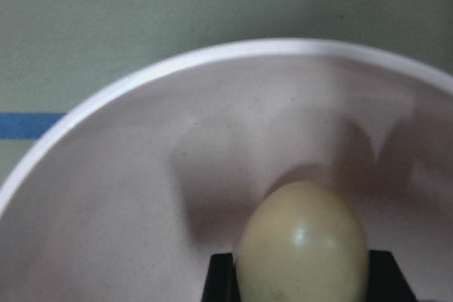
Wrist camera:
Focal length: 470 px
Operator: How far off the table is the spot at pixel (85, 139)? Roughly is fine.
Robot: roughly 0.04 m
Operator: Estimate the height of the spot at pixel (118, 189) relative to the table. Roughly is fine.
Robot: roughly 0.02 m
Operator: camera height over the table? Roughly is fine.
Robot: roughly 0.16 m
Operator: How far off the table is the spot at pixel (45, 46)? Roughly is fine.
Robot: roughly 0.00 m
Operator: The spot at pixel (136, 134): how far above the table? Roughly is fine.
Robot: roughly 0.02 m
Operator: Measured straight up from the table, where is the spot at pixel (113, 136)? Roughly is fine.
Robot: roughly 0.03 m
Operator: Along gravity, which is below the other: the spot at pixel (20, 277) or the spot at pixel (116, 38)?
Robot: the spot at pixel (116, 38)
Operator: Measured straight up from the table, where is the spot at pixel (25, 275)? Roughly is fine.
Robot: roughly 0.05 m
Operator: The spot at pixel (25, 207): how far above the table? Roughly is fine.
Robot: roughly 0.05 m
